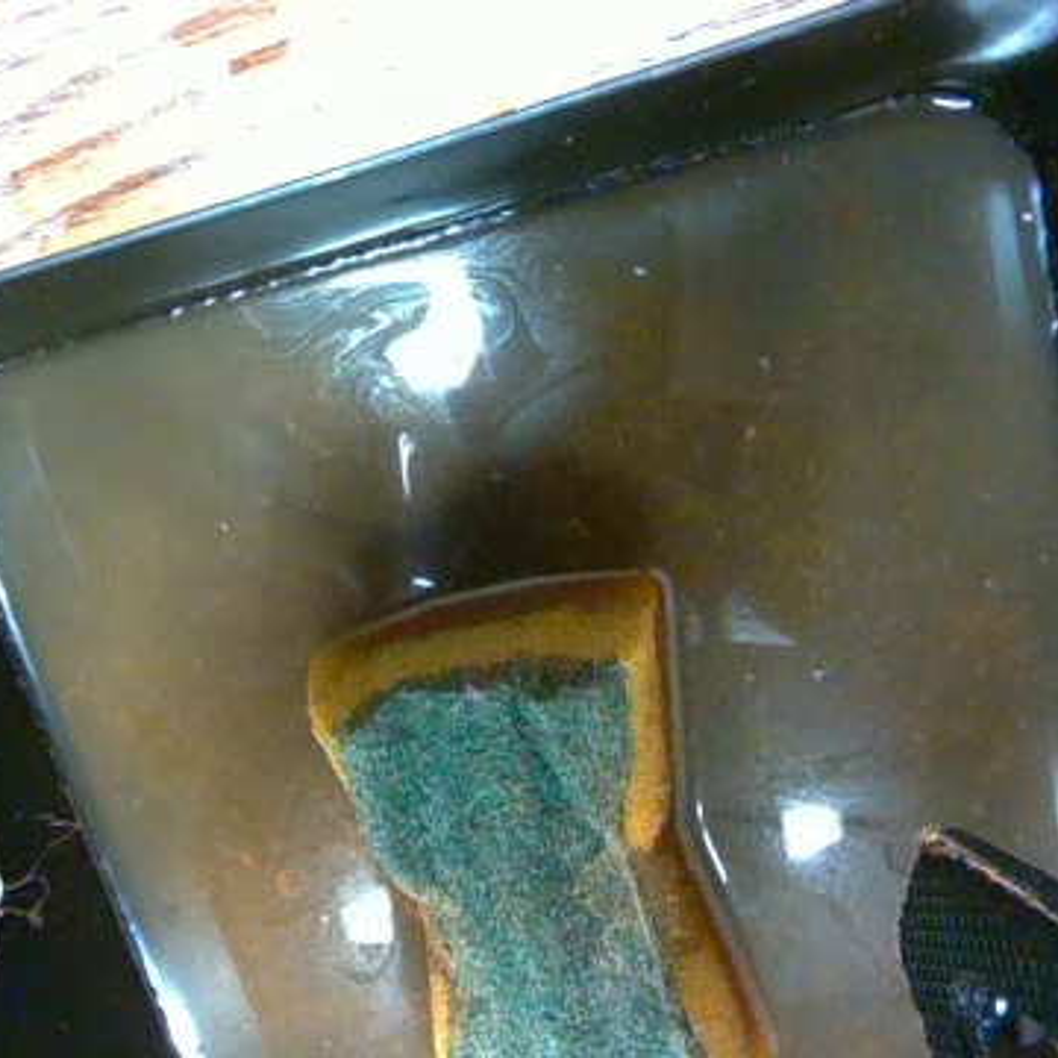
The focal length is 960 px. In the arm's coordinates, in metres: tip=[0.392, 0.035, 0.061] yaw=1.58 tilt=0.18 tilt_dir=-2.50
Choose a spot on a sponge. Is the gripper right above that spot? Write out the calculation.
Sponge: at (492, 700)
Spot straight below the gripper: (467, 726)
Offset right in the picture ≈ 0.003 m
Offset up in the picture ≈ 0.003 m
Picture right, in the arm's axes = (cos(yaw), sin(yaw)) = (cos(1.58), sin(1.58)) = (-0.009, 1.000)
Picture up, in the arm's axes = (-sin(yaw), cos(yaw)) = (-1.000, -0.009)
Move = offset right × picture right + offset up × picture up = 0.003 × (-0.009, 1.000) + 0.003 × (-1.000, -0.009) = (-0.003, 0.003) m
Target = tip + move = (0.392, 0.035) + (-0.003, 0.003) = (0.389, 0.038) m
Distance to move = √((-0.003)² + 0.003²) = 0.004 m
Lined up (within 0.02 m)? 0.004 < 0.02, so yes
